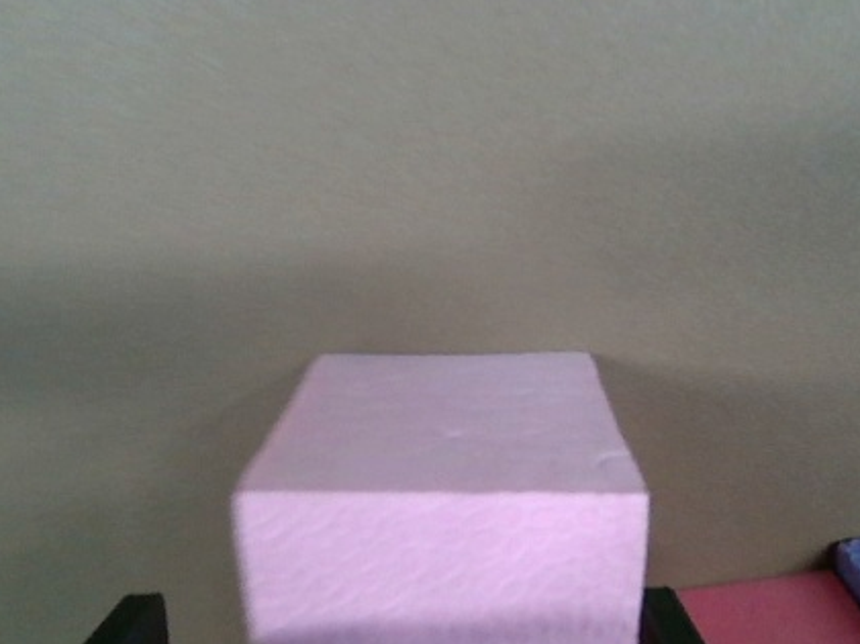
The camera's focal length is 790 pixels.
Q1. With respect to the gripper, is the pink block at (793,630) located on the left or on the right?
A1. right

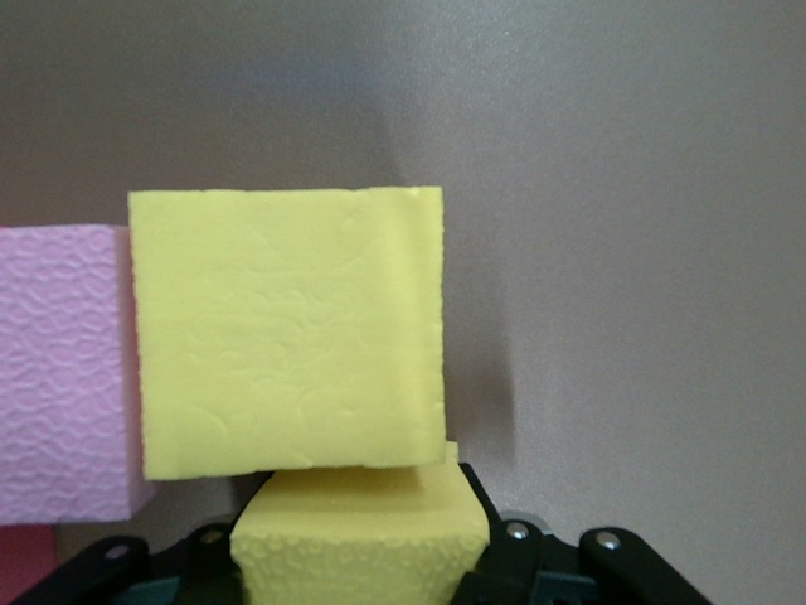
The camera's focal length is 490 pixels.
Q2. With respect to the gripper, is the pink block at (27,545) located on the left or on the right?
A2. left

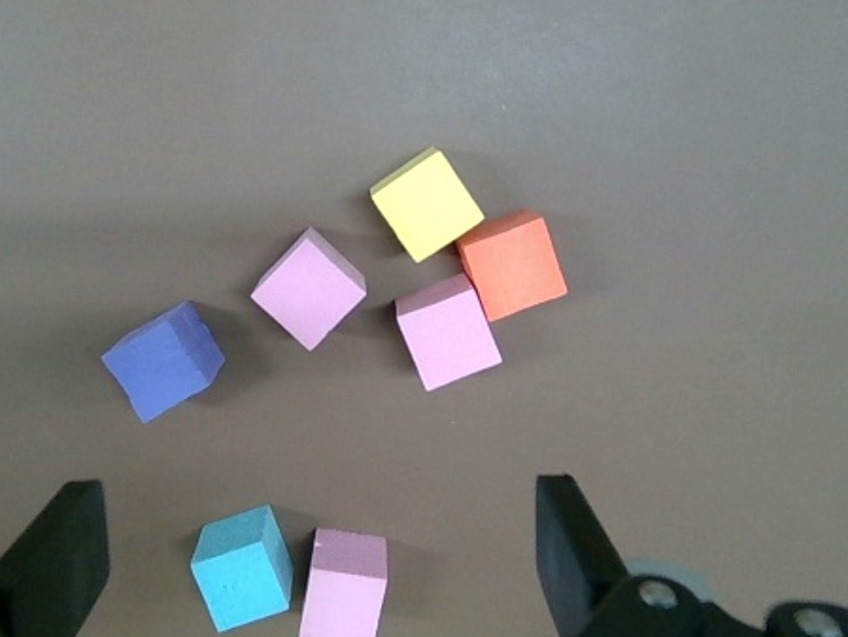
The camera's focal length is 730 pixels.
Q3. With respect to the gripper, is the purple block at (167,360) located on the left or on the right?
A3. left

